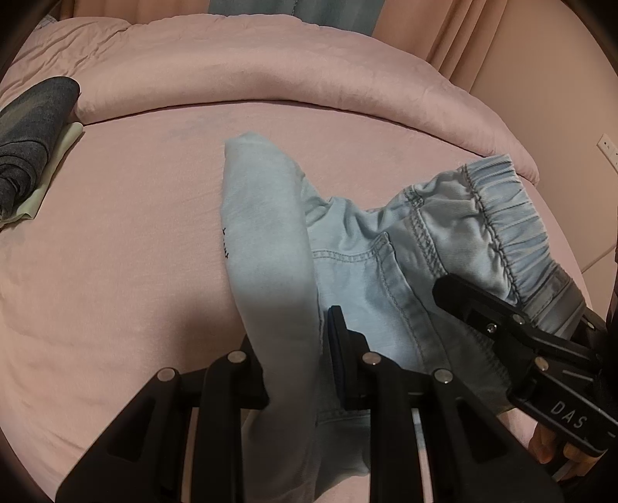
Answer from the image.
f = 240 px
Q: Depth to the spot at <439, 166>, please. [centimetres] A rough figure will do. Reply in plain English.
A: In this image, the depth of the spot at <439, 166> is roughly 29 cm.
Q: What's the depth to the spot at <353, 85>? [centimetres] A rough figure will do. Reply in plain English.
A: From the viewpoint of this photo, the spot at <353, 85> is 24 cm away.
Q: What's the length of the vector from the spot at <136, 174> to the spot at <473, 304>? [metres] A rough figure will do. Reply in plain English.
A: Between the spot at <136, 174> and the spot at <473, 304>, the distance is 0.24 m.
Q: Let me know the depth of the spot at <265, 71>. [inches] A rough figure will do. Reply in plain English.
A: The spot at <265, 71> is at a depth of 8 in.
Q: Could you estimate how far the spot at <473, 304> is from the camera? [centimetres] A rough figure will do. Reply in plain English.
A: The camera is separated from the spot at <473, 304> by 9 cm.
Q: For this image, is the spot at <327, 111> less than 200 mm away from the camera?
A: nope
